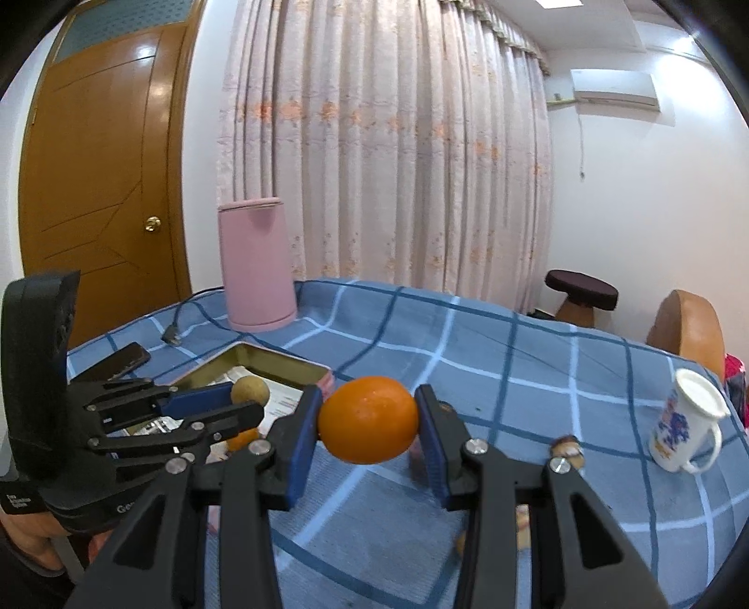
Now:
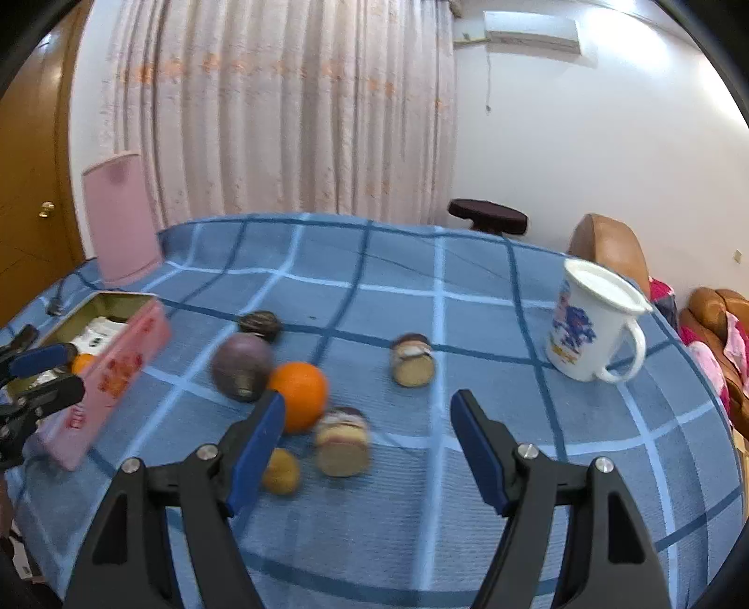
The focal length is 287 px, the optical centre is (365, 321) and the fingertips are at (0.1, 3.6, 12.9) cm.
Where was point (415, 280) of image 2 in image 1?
[554, 377]
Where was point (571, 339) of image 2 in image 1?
[671, 439]
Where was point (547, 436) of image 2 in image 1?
[645, 516]
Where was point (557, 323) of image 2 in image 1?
[663, 424]
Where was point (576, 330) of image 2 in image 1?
[676, 432]
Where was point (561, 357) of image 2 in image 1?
[660, 452]
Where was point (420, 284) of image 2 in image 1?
[558, 381]
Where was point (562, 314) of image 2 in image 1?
[668, 418]
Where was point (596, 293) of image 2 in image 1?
[695, 403]
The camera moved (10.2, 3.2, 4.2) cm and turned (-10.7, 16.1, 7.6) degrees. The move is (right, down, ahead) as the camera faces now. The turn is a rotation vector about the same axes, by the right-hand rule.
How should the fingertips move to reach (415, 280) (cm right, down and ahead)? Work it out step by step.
Same point in image 1: (554, 377)
Lens distortion: too large to triangulate
Depth ≈ 36.2 cm
Right of the camera = (x - centre x) · depth / focal length = (415 - 365) · 36.2 / 287 = 6.3 cm
Down from the camera = (y - centre y) · depth / focal length = (280 - 321) · 36.2 / 287 = -5.2 cm
Offset = (right, down, depth) - fingertips = (6.3, -5.2, 36.2) - (0.1, 3.6, 12.9) = (6.2, -8.8, 23.3) cm
Would closing now pinch that exact spot? no
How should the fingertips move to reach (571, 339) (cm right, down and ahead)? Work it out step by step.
Same point in image 1: (671, 439)
Lens distortion: too large to triangulate
Depth ≈ 21.7 cm
Right of the camera ≈ 19.2 cm
Down from the camera ≈ 1.7 cm
Offset = (right, down, depth) - fingertips = (19.2, 1.7, 21.7) - (0.1, 3.6, 12.9) = (19.1, -1.9, 8.8) cm
Would closing now pinch that exact spot? no
